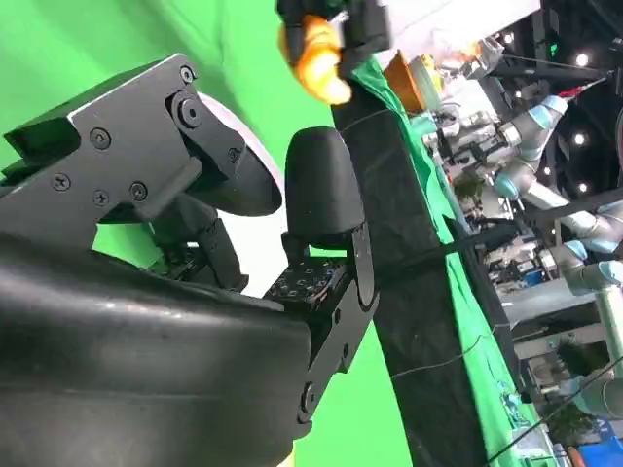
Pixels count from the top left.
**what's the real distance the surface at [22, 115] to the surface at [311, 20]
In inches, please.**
8.7 in

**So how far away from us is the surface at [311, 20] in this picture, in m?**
0.313 m

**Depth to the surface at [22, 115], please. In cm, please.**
20.0 cm

